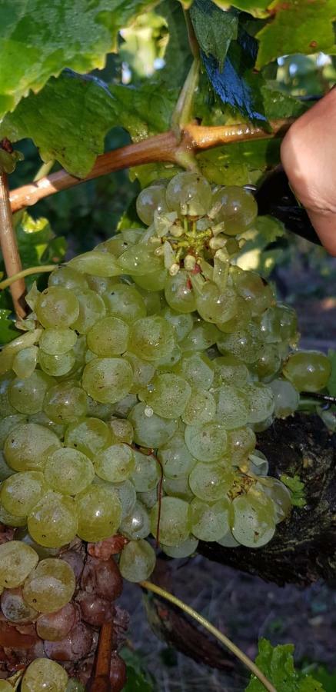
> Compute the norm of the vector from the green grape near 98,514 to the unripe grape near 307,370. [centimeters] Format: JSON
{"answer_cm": 8.3}
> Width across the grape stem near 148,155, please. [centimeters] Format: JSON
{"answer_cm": 0.7}
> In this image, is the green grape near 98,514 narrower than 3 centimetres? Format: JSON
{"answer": true}
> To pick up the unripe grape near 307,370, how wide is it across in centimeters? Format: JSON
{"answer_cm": 1.2}
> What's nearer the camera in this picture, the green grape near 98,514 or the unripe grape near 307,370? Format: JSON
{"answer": "green grape"}
